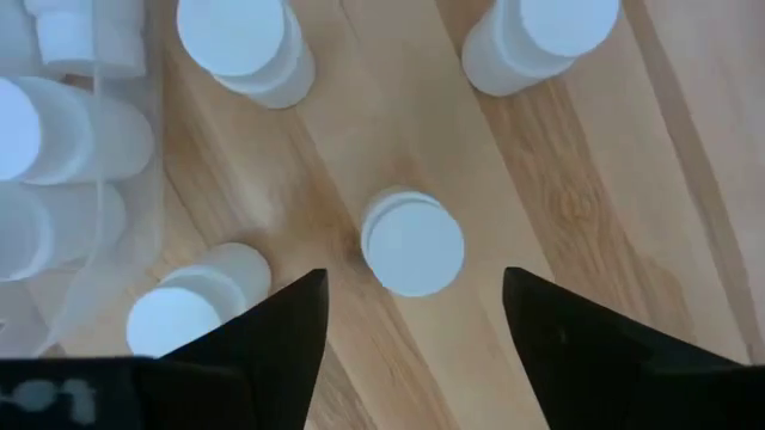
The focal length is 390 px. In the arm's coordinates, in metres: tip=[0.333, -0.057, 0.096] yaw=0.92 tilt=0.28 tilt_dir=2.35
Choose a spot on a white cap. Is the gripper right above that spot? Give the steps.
White cap: at (411, 243)
Where the gripper would land: (409, 264)
Error right in the image ≈ 0.000 m
Error up in the image ≈ 0.008 m
Image right, in the arm's axes = (cos(yaw), sin(yaw)) = (cos(0.92), sin(0.92)) = (0.606, 0.796)
Image up, in the arm's axes = (-sin(yaw), cos(yaw)) = (-0.796, 0.606)
Move = error right · image right + error up · image up = 0.000 · (0.606, 0.796) + 0.008 · (-0.796, 0.606) = (-0.006, 0.005) m
New position = tip + move = (0.333, -0.057) + (-0.006, 0.005) = (0.327, -0.052) m
Distance to move = √((-0.006)² + 0.005²) = 0.008 m
Lined up (within 0.02 m)? 0.008 < 0.02, so yes
